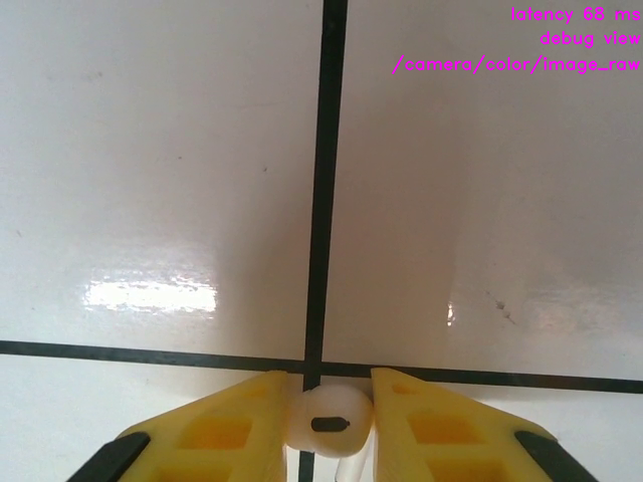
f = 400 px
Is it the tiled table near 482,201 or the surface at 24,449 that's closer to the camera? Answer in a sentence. It looks like the tiled table near 482,201 is nearer.
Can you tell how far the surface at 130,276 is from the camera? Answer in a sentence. It's 3.3 in away.
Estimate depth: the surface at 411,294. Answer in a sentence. I'd estimate 3.3 in.
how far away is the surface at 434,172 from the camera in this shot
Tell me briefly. 2.9 in from the camera.
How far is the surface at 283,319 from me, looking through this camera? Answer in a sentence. Its depth is about 3.4 in.
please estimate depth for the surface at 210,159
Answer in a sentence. The surface at 210,159 sits about 2.9 in away.
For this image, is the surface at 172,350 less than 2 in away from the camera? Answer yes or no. no
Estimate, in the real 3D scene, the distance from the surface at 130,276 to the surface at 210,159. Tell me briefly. Roughly 1.3 in.
